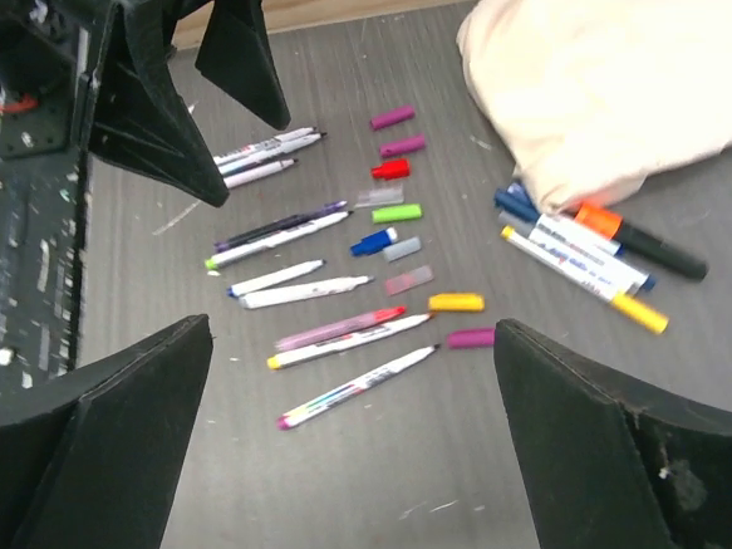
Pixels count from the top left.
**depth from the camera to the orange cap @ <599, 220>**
Estimated at 15.9 in.

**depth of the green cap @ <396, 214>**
Estimated at 16.7 in.

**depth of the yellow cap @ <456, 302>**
Estimated at 15.4 in.

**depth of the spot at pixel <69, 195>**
Estimated at 18.2 in.

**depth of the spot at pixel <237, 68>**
Estimated at 13.1 in.

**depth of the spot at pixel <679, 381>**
Estimated at 14.5 in.

